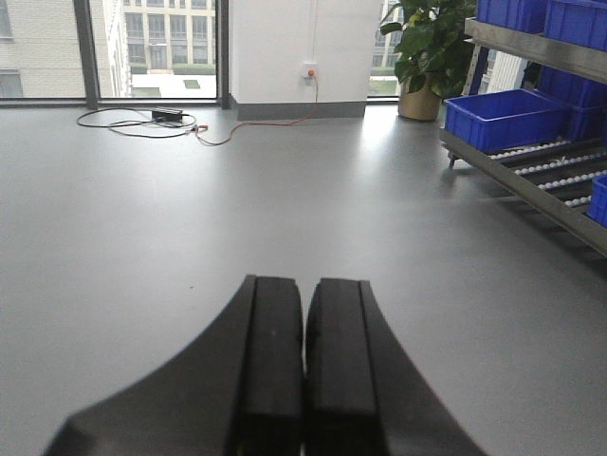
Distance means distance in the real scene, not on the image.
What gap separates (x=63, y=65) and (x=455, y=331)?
9.069 ft

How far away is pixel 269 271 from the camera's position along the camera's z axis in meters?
1.678

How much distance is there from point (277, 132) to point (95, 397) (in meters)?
1.990

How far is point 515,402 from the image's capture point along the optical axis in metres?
1.259

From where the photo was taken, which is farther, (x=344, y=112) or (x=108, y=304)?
(x=344, y=112)

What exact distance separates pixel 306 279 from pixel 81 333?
729mm

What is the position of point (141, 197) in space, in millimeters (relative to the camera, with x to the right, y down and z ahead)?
(-669, -45, 2084)

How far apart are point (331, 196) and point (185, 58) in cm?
158.9

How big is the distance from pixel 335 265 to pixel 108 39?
7.228 feet

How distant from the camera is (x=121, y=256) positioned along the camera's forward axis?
170.5 cm

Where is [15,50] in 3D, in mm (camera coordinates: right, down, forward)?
(-1682, -950, 2864)

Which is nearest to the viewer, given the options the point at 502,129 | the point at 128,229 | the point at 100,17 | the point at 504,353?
the point at 504,353

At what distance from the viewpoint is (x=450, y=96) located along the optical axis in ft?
10.075

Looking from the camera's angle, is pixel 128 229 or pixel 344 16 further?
pixel 344 16

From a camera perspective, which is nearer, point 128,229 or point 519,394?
point 519,394

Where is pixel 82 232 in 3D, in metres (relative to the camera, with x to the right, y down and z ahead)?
(-0.811, 0.097, 1.822)

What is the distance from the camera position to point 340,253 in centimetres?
180.1

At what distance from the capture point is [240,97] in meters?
2.984

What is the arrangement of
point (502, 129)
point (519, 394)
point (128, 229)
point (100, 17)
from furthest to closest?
point (100, 17)
point (502, 129)
point (128, 229)
point (519, 394)

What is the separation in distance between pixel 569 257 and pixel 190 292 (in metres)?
1.472

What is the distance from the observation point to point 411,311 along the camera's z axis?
1542 mm

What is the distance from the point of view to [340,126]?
3064mm

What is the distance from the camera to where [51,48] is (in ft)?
9.538
